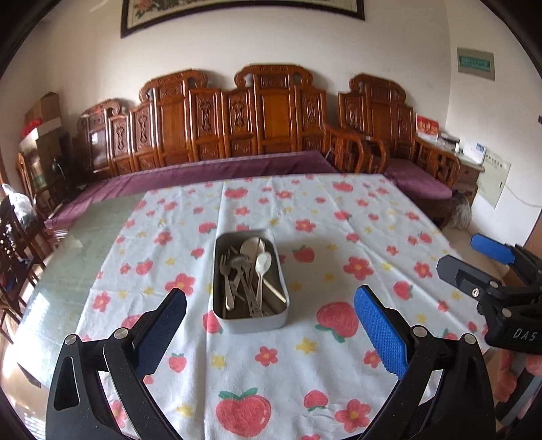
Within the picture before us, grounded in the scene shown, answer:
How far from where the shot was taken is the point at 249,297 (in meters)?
0.355

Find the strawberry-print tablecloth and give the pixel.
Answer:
(339,264)

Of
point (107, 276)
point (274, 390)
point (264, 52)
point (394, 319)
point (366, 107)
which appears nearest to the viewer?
point (394, 319)

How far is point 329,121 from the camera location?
4.355ft

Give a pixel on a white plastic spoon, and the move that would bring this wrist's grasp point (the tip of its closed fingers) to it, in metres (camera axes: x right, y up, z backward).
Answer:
(263, 262), offset (-0.015, -0.028, -0.270)

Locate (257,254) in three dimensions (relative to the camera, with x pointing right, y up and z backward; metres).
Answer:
(-0.028, -0.053, -0.444)

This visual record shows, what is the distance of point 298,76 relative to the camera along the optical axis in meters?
1.124

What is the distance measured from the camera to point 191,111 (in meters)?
1.165

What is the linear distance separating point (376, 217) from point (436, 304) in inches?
12.71

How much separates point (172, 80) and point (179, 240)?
49.09 inches

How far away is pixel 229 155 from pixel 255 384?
133.6 centimetres

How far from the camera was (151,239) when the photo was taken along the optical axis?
0.513 m

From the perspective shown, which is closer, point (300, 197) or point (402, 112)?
point (300, 197)

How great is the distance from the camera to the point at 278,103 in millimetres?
1201

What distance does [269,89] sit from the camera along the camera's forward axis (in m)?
1.153

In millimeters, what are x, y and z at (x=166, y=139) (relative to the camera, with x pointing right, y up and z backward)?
(-732, 635, -1228)

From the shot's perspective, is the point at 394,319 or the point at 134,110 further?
the point at 134,110

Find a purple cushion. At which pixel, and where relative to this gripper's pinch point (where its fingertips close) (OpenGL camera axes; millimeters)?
(217, 169), offset (-313, 393, -1028)

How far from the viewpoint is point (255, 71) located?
1076mm

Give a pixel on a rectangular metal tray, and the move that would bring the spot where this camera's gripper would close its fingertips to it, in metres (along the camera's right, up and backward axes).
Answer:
[251,323], offset (-0.030, -0.110, -0.168)

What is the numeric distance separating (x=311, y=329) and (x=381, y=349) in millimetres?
276
